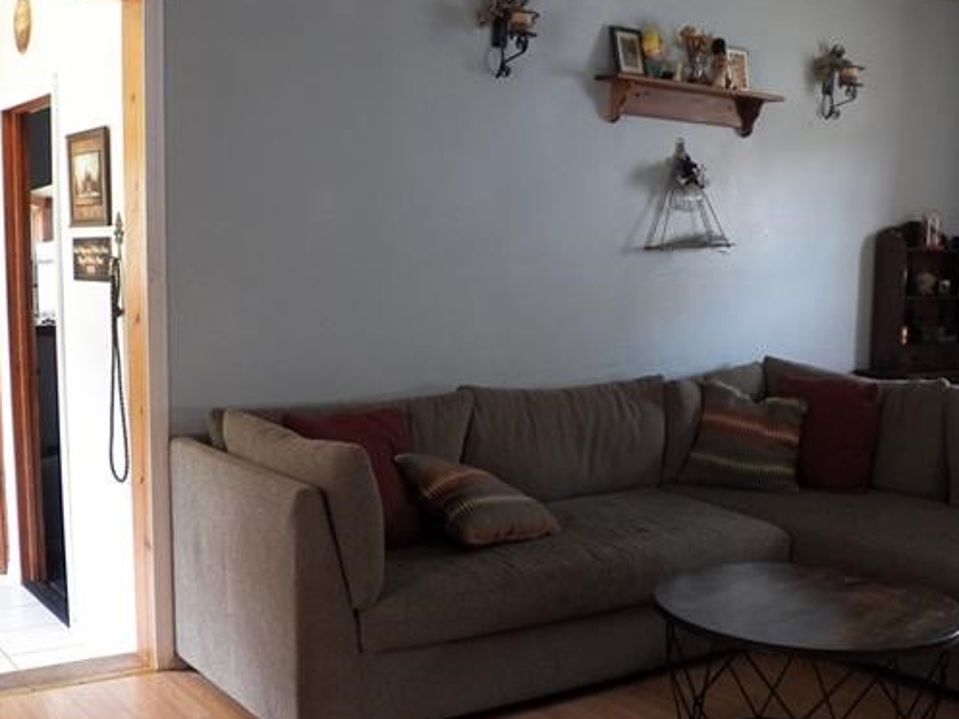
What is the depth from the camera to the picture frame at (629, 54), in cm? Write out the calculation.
Edges: (624, 26), (630, 75)
Real size across the view ≈ 18.1 cm
Size in the image = √((630 - 624)² + (75 - 26)²) = 49 px
Focal length ≈ 1250 px
Distance = focal length · real size / size in the image = 1250 · 18.1 / 49 = 461.7 cm
